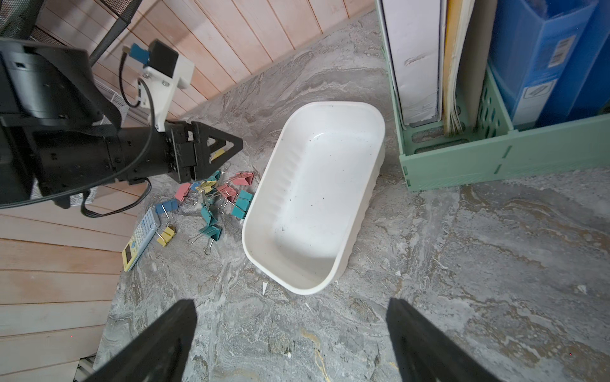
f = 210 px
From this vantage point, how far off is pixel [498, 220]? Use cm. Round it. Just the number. 23
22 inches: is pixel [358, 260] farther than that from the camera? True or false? False.
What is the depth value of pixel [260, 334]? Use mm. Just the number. 333
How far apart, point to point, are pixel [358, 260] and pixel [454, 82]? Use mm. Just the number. 215
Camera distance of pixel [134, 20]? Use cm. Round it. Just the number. 54
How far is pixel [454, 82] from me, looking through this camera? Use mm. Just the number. 195
